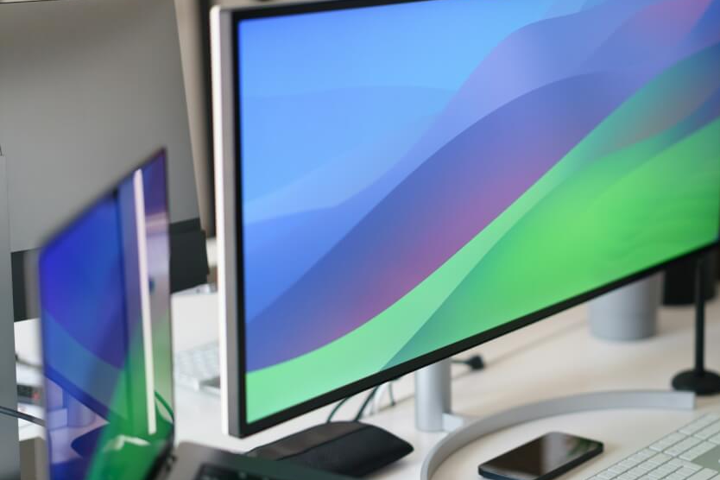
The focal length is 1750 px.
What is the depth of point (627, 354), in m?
2.099
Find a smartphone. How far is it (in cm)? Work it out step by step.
Pixel: (540, 459)
Opposite edges: (480, 474), (602, 444)
Apparent span = sqrt((602 - 480)^2 + (474 - 444)^2) = 126 px
Actual span ≈ 12.8 cm
Distance = focal length * actual span / apparent span = 1750 * 12.8 / 126 = 177.8 cm
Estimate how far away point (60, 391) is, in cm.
129.3
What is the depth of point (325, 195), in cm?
154.1
